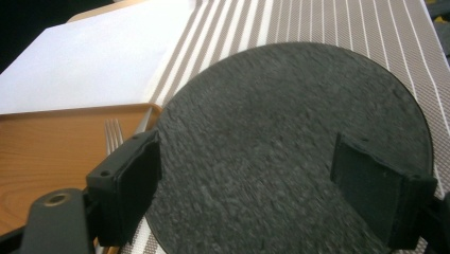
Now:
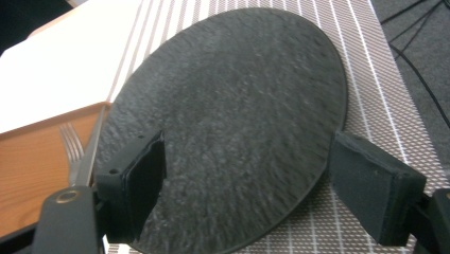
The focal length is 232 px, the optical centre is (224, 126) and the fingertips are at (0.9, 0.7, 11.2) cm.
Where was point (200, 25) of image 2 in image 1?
[264, 49]
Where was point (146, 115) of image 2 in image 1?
[198, 128]
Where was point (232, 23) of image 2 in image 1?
[300, 55]
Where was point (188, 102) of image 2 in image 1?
[244, 123]
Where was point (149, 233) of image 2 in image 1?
out of view
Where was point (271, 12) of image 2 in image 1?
[344, 52]
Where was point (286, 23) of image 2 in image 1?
[359, 67]
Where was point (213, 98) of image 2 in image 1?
[273, 126]
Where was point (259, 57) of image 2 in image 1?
[326, 94]
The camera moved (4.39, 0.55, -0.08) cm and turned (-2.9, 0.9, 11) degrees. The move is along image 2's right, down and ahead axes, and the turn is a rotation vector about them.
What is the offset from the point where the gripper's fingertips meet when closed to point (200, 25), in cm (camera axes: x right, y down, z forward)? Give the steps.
In image 1: (264, 49)
Lens distortion: small
Corrected for the turn = (264, 49) rotated by (2.9, -0.9, -11) degrees = (244, 30)
Parallax in x = 244 − 200 = 44 px
Pixels from centre = 244 − 224 = 20 px
Depth = (focal length × move right − pixels from centre × move ahead) ÷ parallax = (232 × 4.39 − 20 × (-0.08)) ÷ 44 = (1018.48 − (-1.6)) ÷ 44 = 1020.08 ÷ 44 = 23.2 cm
Right of the camera = (x − centre x) × depth ÷ focal length = (200 − 224) × 23.2 ÷ 232 = -2.4 cm
Down from the camera = (y − centre y) × depth ÷ focal length = (25 − 126) × 23.2 ÷ 232 = -10.1 cm
From the fingertips = (right, down, depth) − fingertips = (-2.4, -10.1, 23.2) − (0.9, 0.7, 11.2) = (-3.3, -10.8, 12.0) cm
Is that point where the fingertips would close? no
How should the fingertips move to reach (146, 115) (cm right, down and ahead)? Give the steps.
In image 1: (198, 128)
Lens distortion: small
Corrected for the turn = (198, 128) rotated by (2.9, -0.9, -11) degrees = (194, 122)
Parallax in x = 194 − 146 = 48 px
Pixels from centre = 194 − 224 = -30 px
Depth = (focal length × move right − pixels from centre × move ahead) ÷ parallax = (232 × 4.39 − (-30) × (-0.08)) ÷ 48 = (1018.48 − 2.4) ÷ 48 = 1016.08 ÷ 48 = 21.2 cm
Right of the camera = (x − centre x) × depth ÷ focal length = (146 − 224) × 21.2 ÷ 232 = -7.1 cm
Down from the camera = (y − centre y) × depth ÷ focal length = (115 − 126) × 21.2 ÷ 232 = -1.0 cm
From the fingertips = (right, down, depth) − fingertips = (-7.1, -1.0, 21.2) − (0.9, 0.7, 11.2) = (-8.0, -1.7, 10.0) cm
Is that point where the fingertips would close? no
